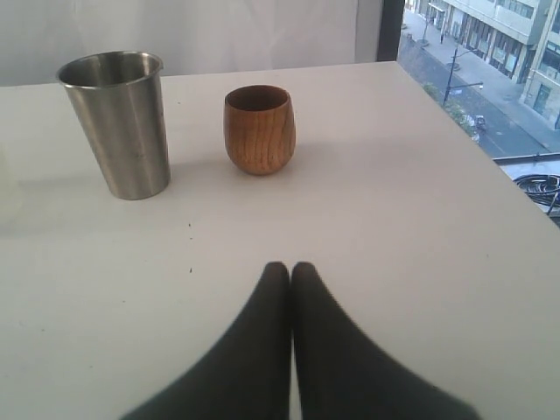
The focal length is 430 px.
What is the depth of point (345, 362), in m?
0.070
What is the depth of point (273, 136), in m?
0.445
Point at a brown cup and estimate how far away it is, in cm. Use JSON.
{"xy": [259, 129], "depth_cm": 43.5}
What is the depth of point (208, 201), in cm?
44.6
